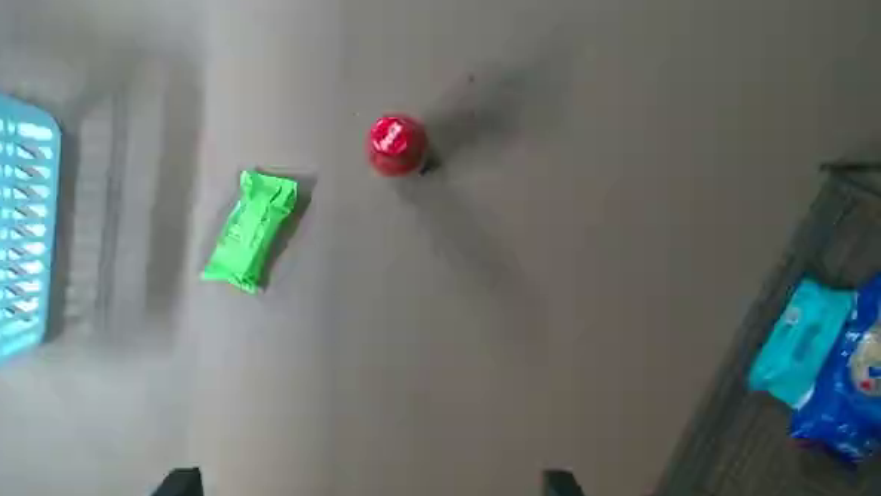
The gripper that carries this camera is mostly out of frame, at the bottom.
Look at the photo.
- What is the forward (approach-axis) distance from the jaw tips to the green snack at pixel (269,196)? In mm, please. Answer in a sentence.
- The approach depth from the fingertips to the green snack at pixel (269,196) is about 420 mm.
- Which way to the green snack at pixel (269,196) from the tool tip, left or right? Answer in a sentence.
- To line up with the green snack at pixel (269,196), the gripper must shift left.
